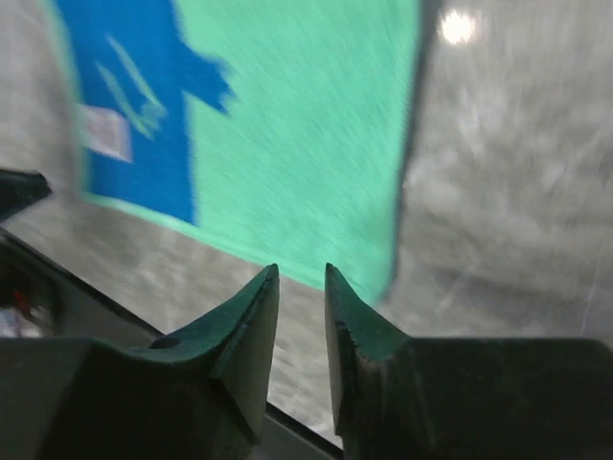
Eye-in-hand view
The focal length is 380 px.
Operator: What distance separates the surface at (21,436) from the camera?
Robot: About 2.9 centimeters
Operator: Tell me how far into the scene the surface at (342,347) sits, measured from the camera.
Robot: About 7.5 centimeters
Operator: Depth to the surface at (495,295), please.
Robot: About 16.0 centimeters
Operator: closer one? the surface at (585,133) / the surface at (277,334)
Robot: The surface at (585,133)
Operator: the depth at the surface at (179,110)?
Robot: About 21.9 centimeters
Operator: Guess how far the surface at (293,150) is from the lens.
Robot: About 18.8 centimeters
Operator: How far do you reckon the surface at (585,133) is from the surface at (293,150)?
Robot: About 12.0 centimeters
